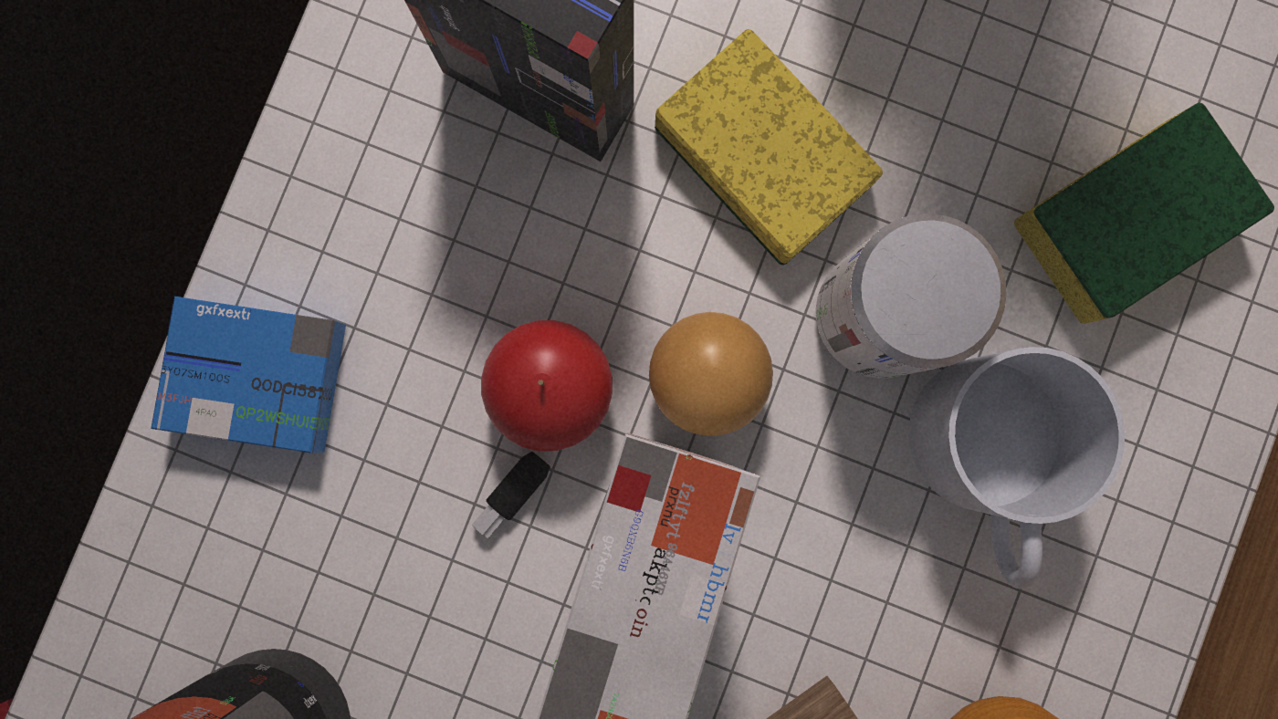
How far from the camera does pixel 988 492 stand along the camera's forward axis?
0.619 metres

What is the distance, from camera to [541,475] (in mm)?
611

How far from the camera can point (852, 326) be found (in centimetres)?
53.8

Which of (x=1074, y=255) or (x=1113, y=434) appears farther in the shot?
(x=1074, y=255)

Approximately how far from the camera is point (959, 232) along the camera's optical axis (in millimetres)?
522

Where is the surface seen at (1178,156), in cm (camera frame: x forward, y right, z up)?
(59.7, 29.2, 11.0)

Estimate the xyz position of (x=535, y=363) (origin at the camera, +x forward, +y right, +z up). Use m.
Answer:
(0.563, -0.053, -0.002)

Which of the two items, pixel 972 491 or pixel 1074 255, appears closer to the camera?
pixel 972 491

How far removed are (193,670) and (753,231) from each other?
1.307 feet

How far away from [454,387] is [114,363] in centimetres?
61.4

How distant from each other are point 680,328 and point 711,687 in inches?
8.03

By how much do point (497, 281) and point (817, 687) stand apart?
0.289 metres

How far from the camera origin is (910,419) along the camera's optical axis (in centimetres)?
62.5

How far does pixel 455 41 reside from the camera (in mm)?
552

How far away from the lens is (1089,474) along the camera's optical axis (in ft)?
1.861

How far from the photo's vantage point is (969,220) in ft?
2.078
